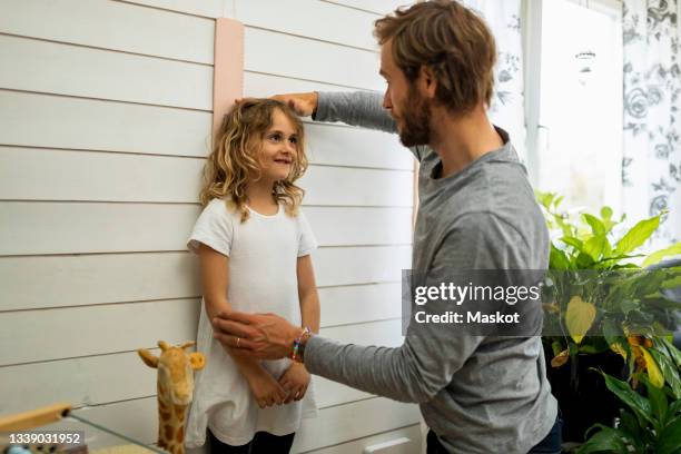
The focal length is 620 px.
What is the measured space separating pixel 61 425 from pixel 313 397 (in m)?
0.84

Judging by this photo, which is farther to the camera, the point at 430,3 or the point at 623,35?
the point at 623,35

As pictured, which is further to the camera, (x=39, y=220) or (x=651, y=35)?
(x=651, y=35)

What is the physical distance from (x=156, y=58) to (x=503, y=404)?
43.9 inches

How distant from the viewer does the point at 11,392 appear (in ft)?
4.40

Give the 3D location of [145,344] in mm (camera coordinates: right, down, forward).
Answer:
(-479, 288, 1519)

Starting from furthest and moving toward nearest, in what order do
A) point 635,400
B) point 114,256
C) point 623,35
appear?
point 623,35 → point 635,400 → point 114,256

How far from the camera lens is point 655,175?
10.2ft

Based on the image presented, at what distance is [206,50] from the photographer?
158cm

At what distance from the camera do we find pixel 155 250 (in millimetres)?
1520

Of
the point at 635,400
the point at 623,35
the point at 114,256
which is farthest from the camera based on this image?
the point at 623,35

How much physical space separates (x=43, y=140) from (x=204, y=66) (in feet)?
1.43

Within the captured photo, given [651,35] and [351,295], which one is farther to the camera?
[651,35]

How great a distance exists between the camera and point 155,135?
1.51m

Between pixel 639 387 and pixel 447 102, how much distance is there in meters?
1.70

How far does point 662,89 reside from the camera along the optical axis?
10.3ft

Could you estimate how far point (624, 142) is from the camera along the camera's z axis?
3049 mm

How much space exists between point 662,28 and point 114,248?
2963mm

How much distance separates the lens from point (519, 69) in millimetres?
2408

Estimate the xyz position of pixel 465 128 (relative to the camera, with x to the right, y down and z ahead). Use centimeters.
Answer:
(25, -20, 125)

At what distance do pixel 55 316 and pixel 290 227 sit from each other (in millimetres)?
599

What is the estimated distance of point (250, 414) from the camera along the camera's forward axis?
1560mm

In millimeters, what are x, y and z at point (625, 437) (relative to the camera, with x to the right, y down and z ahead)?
(856, 632, 1855)
